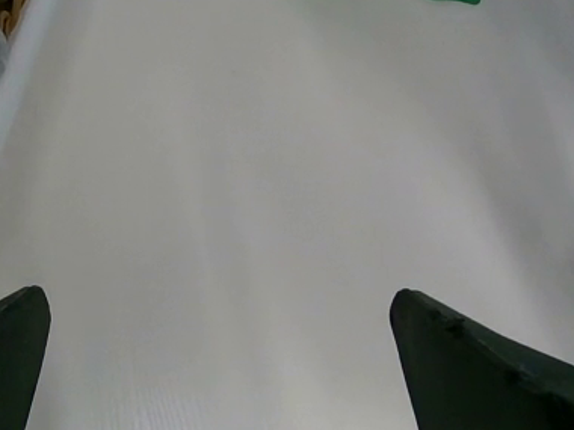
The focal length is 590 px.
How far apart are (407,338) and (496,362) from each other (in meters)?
0.044

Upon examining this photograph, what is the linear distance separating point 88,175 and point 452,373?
349 mm

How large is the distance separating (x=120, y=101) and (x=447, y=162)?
0.305 meters

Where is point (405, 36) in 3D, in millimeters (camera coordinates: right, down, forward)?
(116, -177, 600)

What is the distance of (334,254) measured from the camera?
47.7cm

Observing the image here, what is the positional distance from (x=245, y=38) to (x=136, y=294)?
9.77 inches

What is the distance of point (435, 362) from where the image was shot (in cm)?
12.2

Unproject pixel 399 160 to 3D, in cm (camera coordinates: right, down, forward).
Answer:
(9.9, -4.9, 54.0)

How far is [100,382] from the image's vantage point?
367 mm

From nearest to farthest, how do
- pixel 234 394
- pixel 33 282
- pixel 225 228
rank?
pixel 33 282 → pixel 234 394 → pixel 225 228

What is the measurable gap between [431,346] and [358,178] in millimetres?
396

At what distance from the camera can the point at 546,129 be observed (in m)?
0.643

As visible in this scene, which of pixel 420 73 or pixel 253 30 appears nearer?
pixel 253 30

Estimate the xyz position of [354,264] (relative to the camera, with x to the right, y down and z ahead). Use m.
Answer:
(0.053, 0.040, 0.481)

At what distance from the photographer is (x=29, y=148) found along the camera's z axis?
39.8 centimetres

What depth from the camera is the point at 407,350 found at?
0.459ft

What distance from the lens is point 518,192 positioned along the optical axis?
592 mm

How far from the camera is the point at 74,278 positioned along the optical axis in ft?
1.254

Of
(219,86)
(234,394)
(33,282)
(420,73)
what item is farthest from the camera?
(420,73)

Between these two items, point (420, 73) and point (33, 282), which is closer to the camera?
point (33, 282)

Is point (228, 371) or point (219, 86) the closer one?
point (228, 371)

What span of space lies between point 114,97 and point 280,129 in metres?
0.139

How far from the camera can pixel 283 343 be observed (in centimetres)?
43.2
